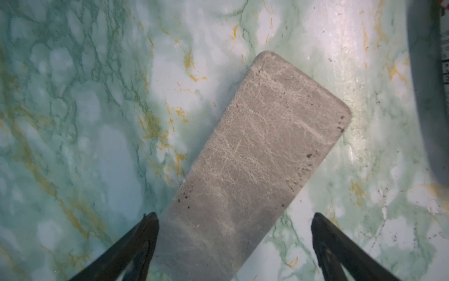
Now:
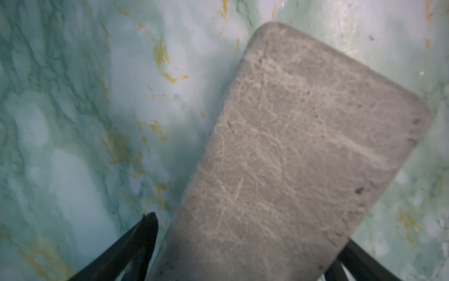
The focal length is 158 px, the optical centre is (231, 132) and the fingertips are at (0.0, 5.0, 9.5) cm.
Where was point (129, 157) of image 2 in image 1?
[159, 133]
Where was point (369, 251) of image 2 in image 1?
[330, 213]
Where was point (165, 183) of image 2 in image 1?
[183, 154]
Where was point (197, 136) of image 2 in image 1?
[209, 120]
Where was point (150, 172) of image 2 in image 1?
[173, 145]
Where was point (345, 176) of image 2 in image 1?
[301, 145]
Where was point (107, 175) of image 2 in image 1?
[140, 146]
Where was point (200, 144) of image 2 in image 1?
[211, 126]
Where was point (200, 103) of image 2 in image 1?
[214, 96]
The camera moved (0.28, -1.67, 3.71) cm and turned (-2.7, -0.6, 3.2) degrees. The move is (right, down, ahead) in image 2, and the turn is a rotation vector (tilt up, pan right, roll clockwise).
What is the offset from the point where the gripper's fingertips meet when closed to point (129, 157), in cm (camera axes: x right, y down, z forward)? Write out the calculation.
In image 1: (159, 133)
Lens distortion: small
Corrected for the turn = (159, 133) rotated by (2.7, 0.6, -3.2) degrees = (161, 130)
Shift in x = 161 - 129 = 32 px
Pixels from centre = 161 - 231 = -70 px
Depth = (focal length × move right - pixels from centre × move ahead) / shift = (158 × 0.28 - (-70) × 3.71) / 32 = (44.24 - (-259.7)) / 32 = 303.94 / 32 = 9.5 cm
Right of the camera = (x - centre x) × depth / focal length = (129 - 231) × 9.5 / 158 = -6.1 cm
Down from the camera = (y - centre y) × depth / focal length = (157 - 132) × 9.5 / 158 = 1.5 cm
Offset = (right, down, depth) - fingertips = (-6.1, 1.5, 9.5) - (0.0, 5.0, 9.5) = (-6.1, -3.5, 0.0) cm
Between the fingers? no
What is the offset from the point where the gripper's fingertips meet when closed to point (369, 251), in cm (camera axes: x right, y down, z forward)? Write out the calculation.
In image 1: (330, 213)
Lens distortion: small
Corrected for the turn = (330, 213) rotated by (2.7, 0.6, -3.2) degrees = (334, 199)
Shift in y = 199 - 251 = -52 px
Pixels from centre = 199 - 132 = 67 px
Depth = (focal length × move down - pixels from centre × move ahead) / shift = (158 × (-1.67) - 67 × 3.71) / (-52) = (-263.86 - 248.57) / (-52) = -512.43 / (-52) = 9.9 cm
Right of the camera ≈ 8.6 cm
Down from the camera ≈ 7.1 cm
Offset = (right, down, depth) - fingertips = (8.6, 7.1, 9.9) - (0.0, 5.0, 9.5) = (8.6, 2.1, 0.4) cm
Between the fingers? no
